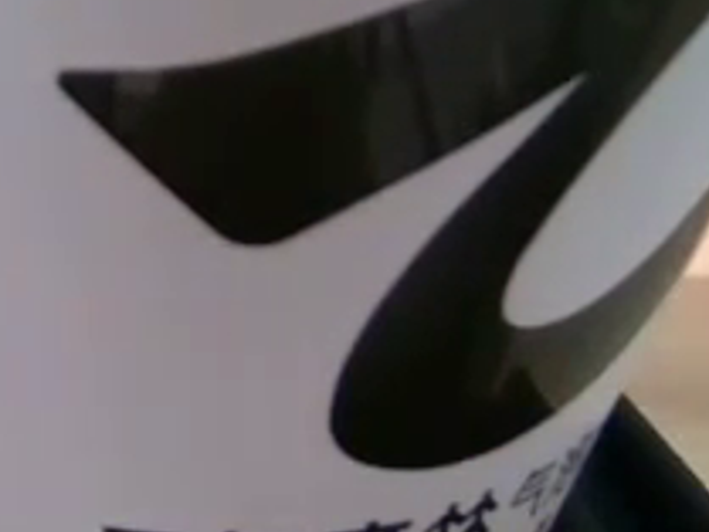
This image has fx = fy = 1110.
Guess how far the spot at pixel column 425, row 377 is from the lens.
A: 2.5 inches
B: 1.7 inches
A: 2.5 inches
Could you estimate how far the spot at pixel column 337, row 242 is from the camera?
A: 2.2 inches
B: 0.7 inches
C: 3.8 inches
D: 1.3 inches
A: 2.2 inches
What is the Euclidean distance between the spot at pixel column 337, row 242 and the spot at pixel column 147, row 479?
A: 0.7 inches
B: 1.5 inches
A: 0.7 inches
What is the depth value of the spot at pixel column 368, row 15?
A: 0.9 inches
B: 1.9 inches
C: 4.1 inches
D: 0.4 inches
B: 1.9 inches
From where this photo was taken, how far away is the spot at pixel column 435, row 469?
A: 0.6 inches
B: 5.6 inches
C: 1.3 inches
D: 2.7 inches
D: 2.7 inches
Camera-to-spot at pixel column 106, row 523 range?
A: 1.6 inches
B: 2.5 inches
C: 1.0 inches
D: 0.6 inches
B: 2.5 inches
Range to the spot at pixel column 636, row 293?
A: 2.7 inches
B: 4.0 inches
A: 2.7 inches
